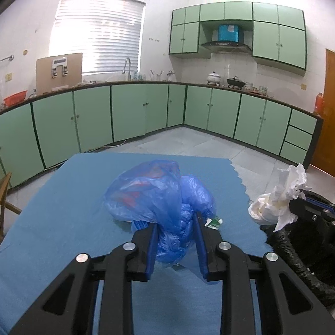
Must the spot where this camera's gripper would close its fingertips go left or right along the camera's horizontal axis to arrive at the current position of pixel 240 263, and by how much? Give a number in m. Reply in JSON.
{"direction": "right", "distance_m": 0.025}

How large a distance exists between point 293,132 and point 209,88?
4.356ft

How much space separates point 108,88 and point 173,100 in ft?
3.517

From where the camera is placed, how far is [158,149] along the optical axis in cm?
177.9

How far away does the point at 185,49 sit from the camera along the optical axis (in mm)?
2126

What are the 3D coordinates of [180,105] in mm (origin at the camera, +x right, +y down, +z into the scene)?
(195, -995, 2410)

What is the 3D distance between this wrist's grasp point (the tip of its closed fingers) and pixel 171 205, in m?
0.031

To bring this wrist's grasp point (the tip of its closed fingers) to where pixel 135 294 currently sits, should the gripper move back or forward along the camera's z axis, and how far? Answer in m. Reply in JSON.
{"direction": "forward", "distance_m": 0.031}

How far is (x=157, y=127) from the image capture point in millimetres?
2222

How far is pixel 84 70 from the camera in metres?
1.546

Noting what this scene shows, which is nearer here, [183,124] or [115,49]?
[115,49]

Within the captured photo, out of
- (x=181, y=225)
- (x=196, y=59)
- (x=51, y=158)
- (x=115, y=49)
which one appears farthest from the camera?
(x=196, y=59)

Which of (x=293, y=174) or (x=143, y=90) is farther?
(x=143, y=90)

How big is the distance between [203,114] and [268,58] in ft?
4.447

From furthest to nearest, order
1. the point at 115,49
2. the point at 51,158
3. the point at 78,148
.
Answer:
the point at 115,49, the point at 78,148, the point at 51,158

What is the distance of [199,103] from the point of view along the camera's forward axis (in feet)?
7.522

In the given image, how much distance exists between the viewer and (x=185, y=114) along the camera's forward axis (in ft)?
8.376

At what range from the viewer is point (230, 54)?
201.1cm

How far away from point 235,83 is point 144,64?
1448 millimetres

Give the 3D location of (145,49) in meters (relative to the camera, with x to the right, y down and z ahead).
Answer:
(-0.382, -1.895, 2.019)

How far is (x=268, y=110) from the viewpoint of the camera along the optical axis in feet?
5.299

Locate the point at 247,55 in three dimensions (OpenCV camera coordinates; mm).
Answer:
(1244, -1842, 1839)

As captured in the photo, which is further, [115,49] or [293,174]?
[115,49]

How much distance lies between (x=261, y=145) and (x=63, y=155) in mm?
2386

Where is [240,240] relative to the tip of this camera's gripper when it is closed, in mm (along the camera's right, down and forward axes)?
(121, 87, 109)

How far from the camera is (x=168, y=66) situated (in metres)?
2.476

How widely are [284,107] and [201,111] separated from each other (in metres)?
1.264
